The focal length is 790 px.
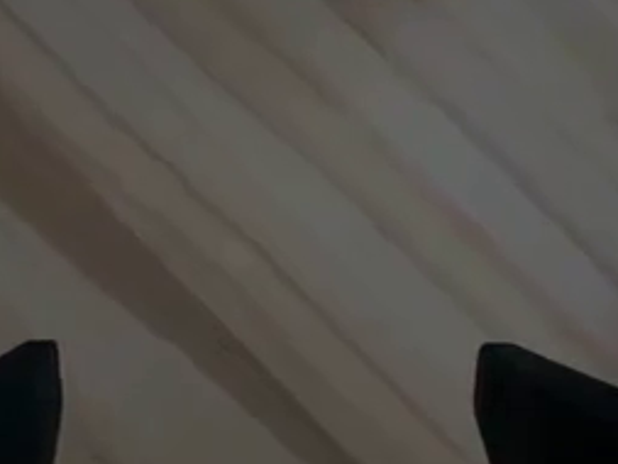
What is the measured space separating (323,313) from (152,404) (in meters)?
0.065

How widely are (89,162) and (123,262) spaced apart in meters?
0.037

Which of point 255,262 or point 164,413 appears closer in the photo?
point 164,413

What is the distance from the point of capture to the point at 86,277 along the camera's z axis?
0.834 feet

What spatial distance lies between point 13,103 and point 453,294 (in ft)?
0.548

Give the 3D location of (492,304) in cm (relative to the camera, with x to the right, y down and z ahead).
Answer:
(6.3, 2.5, 28.7)

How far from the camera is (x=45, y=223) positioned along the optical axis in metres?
0.256

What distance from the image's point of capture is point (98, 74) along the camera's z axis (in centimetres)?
27.6

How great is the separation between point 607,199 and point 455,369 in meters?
0.091

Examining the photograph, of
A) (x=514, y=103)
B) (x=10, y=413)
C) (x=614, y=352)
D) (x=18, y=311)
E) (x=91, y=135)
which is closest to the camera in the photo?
(x=10, y=413)

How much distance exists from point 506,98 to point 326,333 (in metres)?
0.118

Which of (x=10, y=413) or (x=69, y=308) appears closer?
(x=10, y=413)

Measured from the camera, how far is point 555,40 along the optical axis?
328 mm

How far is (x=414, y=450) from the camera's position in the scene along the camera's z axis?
26.5 centimetres

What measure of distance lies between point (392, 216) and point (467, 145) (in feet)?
0.140

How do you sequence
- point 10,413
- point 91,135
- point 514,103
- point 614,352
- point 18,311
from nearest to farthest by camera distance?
point 10,413 < point 18,311 < point 91,135 < point 614,352 < point 514,103

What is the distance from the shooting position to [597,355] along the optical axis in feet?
0.956

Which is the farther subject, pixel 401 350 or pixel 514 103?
pixel 514 103

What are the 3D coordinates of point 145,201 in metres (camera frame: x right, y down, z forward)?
(-0.056, -0.010, 0.267)

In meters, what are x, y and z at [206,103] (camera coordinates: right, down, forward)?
(-0.038, -0.046, 0.283)

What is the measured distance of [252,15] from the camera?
0.298m

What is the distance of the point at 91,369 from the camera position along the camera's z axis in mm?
246

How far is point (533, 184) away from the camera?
0.306 metres
